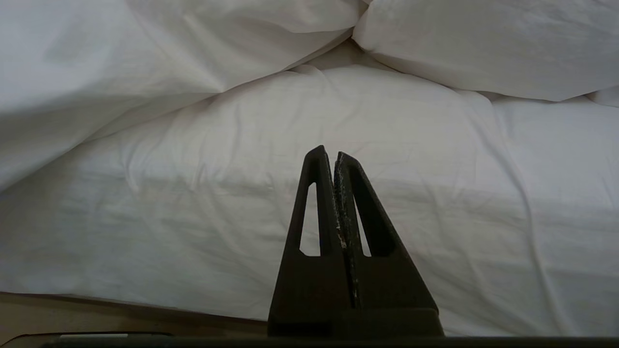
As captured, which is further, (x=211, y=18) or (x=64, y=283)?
(x=64, y=283)

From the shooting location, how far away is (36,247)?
382 millimetres

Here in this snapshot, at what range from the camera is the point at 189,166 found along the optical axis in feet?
0.949

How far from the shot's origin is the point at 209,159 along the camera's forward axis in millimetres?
288

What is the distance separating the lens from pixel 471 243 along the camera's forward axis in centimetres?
27.6

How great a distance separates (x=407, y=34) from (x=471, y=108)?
3.75 inches

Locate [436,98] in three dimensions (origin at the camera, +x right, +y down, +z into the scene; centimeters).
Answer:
(12.6, -7.7, 31.0)

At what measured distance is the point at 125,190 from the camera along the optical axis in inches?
12.05

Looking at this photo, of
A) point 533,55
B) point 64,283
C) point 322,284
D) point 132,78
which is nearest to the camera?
point 322,284

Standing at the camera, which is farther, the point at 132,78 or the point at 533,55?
the point at 533,55

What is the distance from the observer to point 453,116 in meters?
0.295

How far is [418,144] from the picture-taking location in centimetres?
27.8

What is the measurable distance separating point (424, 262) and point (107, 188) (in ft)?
1.036

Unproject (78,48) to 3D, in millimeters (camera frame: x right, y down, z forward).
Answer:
(-178, -99, 240)

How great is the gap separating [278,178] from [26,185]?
0.896ft

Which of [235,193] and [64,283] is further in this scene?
[64,283]

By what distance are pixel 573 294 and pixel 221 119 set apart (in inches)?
14.44

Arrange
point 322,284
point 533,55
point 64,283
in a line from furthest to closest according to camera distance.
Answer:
point 64,283, point 533,55, point 322,284

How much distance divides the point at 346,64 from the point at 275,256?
224 millimetres

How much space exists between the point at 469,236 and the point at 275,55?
247mm

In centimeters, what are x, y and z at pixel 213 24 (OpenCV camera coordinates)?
(-8.1, -12.8, 26.3)

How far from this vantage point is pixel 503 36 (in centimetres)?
27.2

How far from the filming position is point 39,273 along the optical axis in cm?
40.8
